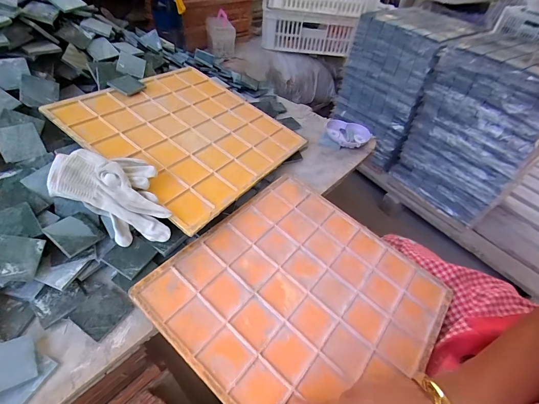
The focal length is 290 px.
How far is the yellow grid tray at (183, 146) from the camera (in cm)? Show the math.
Endpoints: (51, 104), (202, 228)
Actual span: about 34.5 cm
Span in the image = sqrt((202 - 51)^2 + (228 - 104)^2) = 195 px
Distance from the camera = focal length * actual span / span in the image = 290 * 34.5 / 195 = 51.3 cm
